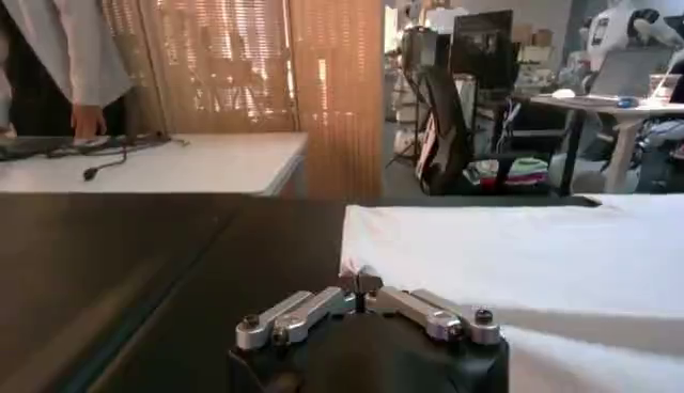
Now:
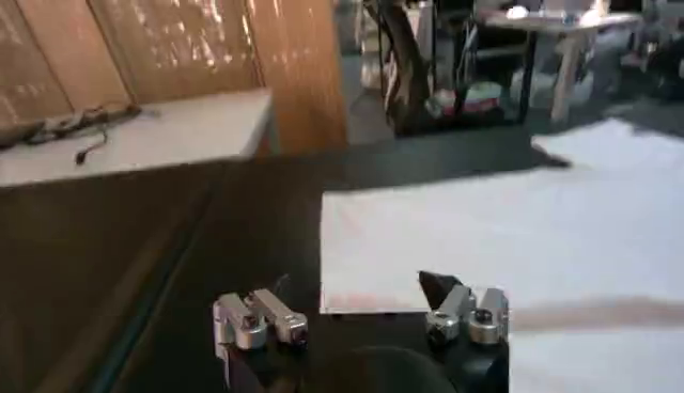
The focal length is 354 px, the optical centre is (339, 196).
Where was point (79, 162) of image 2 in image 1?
[88, 178]
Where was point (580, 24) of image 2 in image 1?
[639, 107]
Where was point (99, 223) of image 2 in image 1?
[76, 247]
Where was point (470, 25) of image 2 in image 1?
[513, 101]
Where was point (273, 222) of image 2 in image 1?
[288, 276]
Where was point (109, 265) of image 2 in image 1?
[62, 303]
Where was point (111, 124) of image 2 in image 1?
[136, 147]
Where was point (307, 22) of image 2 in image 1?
[354, 69]
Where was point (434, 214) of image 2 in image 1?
[514, 295]
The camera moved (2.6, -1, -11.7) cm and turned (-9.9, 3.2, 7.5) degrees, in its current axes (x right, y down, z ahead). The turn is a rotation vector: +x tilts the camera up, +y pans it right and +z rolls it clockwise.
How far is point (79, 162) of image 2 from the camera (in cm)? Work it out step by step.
In image 1: (88, 178)
Lens distortion: small
Without the rotation = (88, 178) rotated by (9.9, -3.2, -7.5) degrees = (48, 150)
Disparity in x = 48 - 79 = -31 px
Pixels from centre = 48 - 339 = -291 px
Depth = (focal length · move right - pixels from centre · move ahead) / disparity = (354 · 2.6 - (-291) · (-11.7)) / (-31) = (920.4 - 3404.7) / (-31) = -2484.3 / (-31) = 80.1 cm
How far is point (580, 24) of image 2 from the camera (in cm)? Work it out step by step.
In image 1: (639, 107)
Lens distortion: small
Without the rotation = (639, 107) rotated by (9.9, -3.2, -7.5) degrees = (607, 5)
Disparity in x = 607 - 580 = 27 px
Pixels from centre = 607 - 339 = 268 px
Depth = (focal length · move right - pixels from centre · move ahead) / disparity = (354 · 2.6 - 268 · (-11.7)) / 27 = (920.4 - (-3135.6)) / 27 = 4056 / 27 = 150.2 cm
